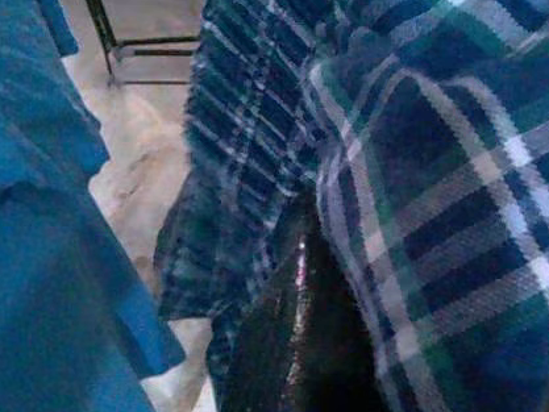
the depth at the surface at (386, 258)? Round it. Answer: About 6 cm.
does the surface at (377, 221) exceed 3 cm in distance from the camera Answer: Yes.
Along the viewing direction, how far away is the surface at (361, 17)? Round it. Answer: About 9 cm.
